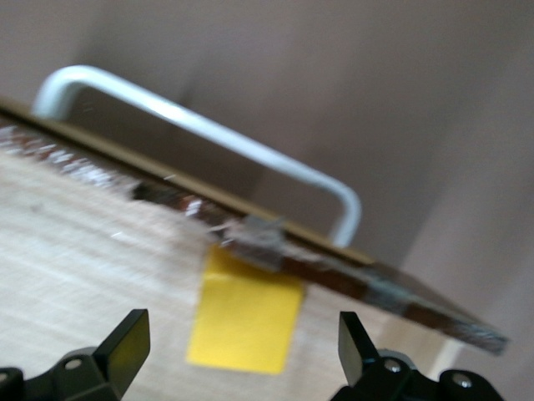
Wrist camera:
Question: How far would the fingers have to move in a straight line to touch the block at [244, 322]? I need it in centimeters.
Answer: about 0.3 cm

